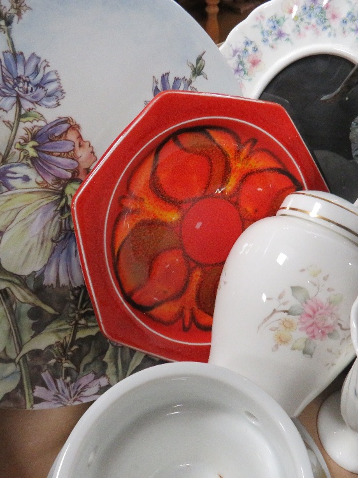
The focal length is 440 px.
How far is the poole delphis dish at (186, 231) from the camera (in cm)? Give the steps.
Edges: (273, 102), (108, 338)
Physical span ≈ 24.2 cm
Span in the image = √((273 - 108)² + (338 - 102)²) = 288 px
Depth = focal length · physical span / span in the image = 440 · 24.2 / 288 = 37.0 cm
